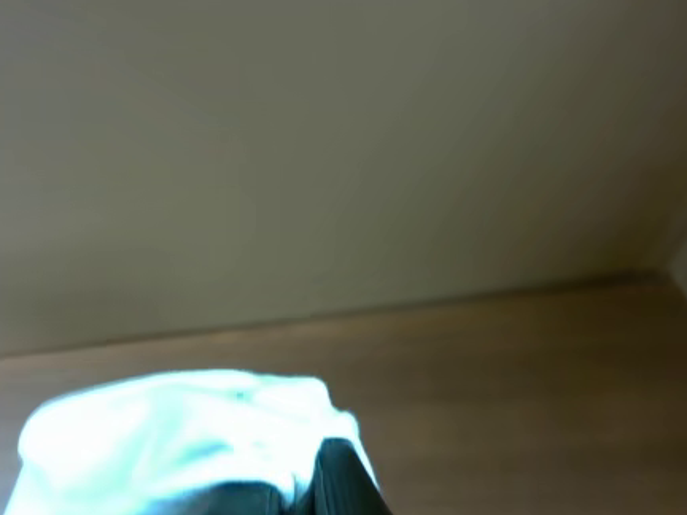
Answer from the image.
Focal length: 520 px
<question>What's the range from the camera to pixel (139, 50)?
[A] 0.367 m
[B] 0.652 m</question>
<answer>[A]</answer>
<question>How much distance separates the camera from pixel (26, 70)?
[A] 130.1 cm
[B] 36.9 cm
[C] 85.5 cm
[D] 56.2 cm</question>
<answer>[B]</answer>
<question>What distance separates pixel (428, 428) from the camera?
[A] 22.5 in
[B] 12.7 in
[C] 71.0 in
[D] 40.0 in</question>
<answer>[A]</answer>
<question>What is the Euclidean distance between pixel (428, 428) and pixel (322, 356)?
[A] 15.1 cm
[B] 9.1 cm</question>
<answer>[A]</answer>
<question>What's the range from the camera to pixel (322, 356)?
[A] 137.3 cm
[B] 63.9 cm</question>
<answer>[B]</answer>
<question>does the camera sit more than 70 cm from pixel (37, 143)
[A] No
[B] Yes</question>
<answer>[A]</answer>
